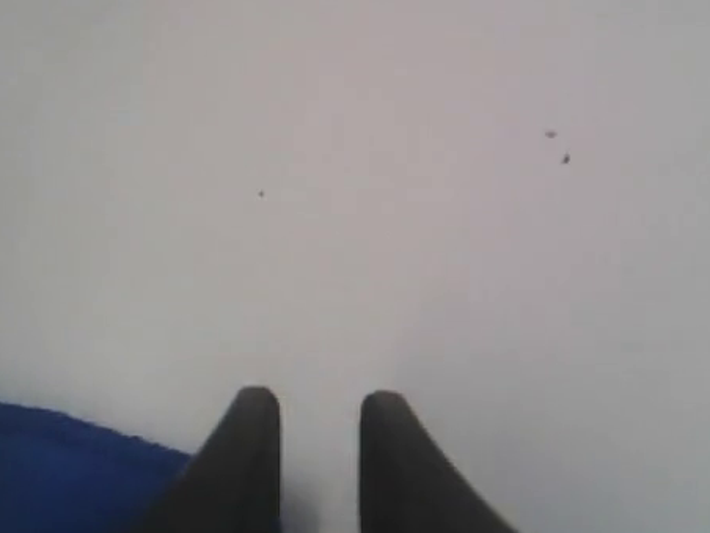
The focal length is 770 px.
Estimate how far from the lens the spot at (x=275, y=175) is. (Unit: centimeters) Digits only.
16.5
Distance of the spot at (x=475, y=378) relative to the spot at (x=214, y=164), in centimeters? Digits only.
7.3
What depth would a depth sensor at the camera report for the spot at (x=457, y=488), in centimeters? Digits only.
8.9
